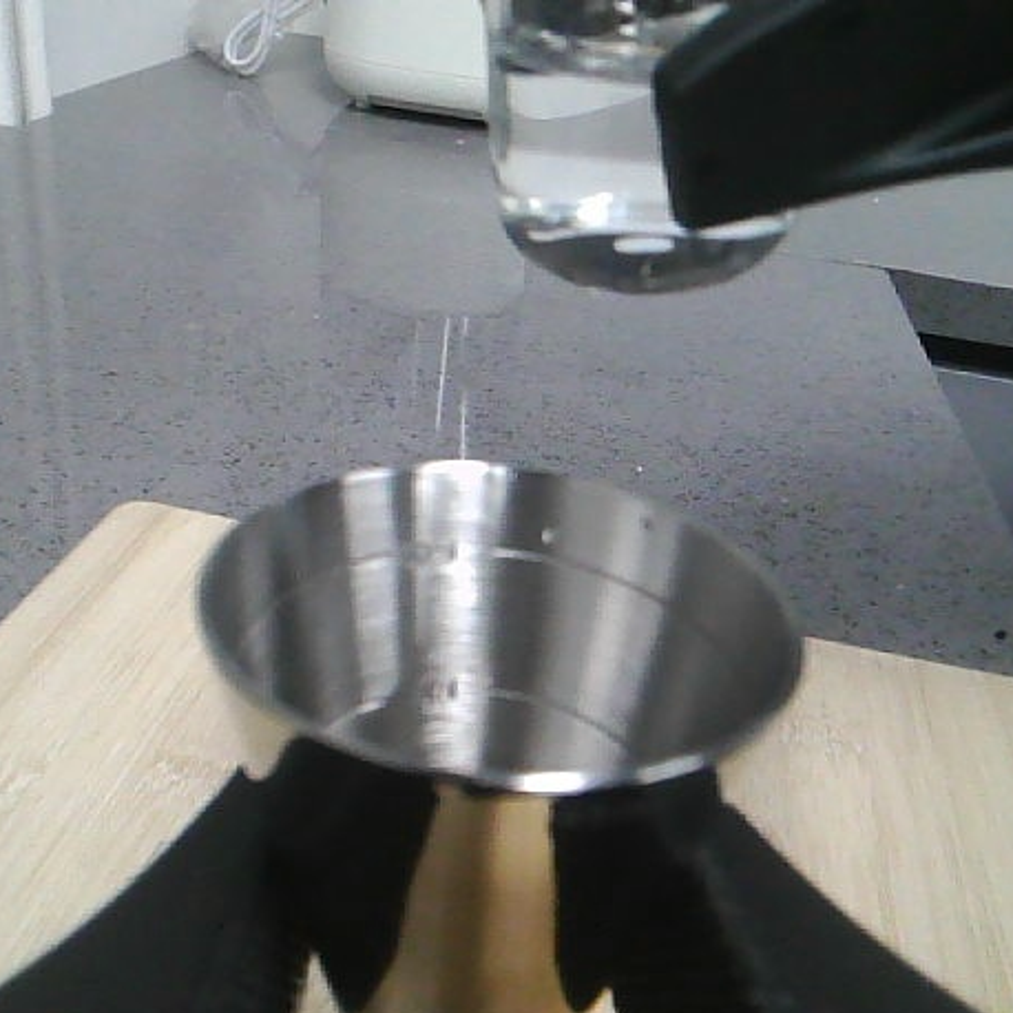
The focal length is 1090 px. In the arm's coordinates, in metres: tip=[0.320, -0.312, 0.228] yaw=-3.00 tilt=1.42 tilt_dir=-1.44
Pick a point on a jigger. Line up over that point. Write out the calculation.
Jigger: at (500, 627)
Where the gripper would land: (468, 796)
Gap right in the image ≈ 0.003 m
Gap up in the image ≈ 0.005 m
Image right, in the arm's axes = (cos(yaw), sin(yaw)) = (cos(-3.00), sin(-3.00)) = (-0.990, -0.141)
Image up, in the arm's axes = (-sin(yaw), cos(yaw)) = (0.141, -0.990)
Move = gap right * image right + gap up * image up = 0.003 * (-0.990, -0.141) + 0.005 * (0.141, -0.990) = (-0.002, -0.005) m
New position = tip + move = (0.320, -0.312) + (-0.002, -0.005) = (0.318, -0.317) m
Distance to move = sqrt((-0.002)^2 + (-0.005)^2) = 0.005 m
Lined up before moving (within 0.02 m)? 0.005 < 0.02, so yes
